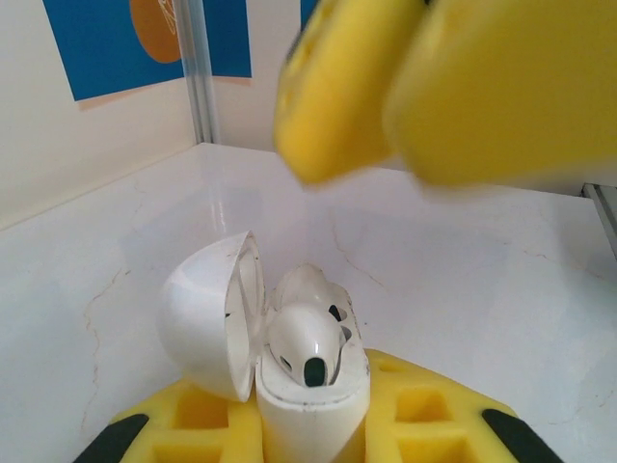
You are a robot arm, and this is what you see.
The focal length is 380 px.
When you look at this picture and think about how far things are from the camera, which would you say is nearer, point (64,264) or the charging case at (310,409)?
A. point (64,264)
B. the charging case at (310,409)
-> B.
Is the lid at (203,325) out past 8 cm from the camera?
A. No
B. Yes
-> A.
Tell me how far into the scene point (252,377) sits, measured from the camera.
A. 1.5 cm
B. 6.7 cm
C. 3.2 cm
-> B.
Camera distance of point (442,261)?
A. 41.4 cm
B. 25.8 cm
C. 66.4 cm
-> A.
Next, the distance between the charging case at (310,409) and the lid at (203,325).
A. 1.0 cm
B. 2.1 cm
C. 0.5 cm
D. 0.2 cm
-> B.
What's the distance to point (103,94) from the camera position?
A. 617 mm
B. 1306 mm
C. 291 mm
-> A.
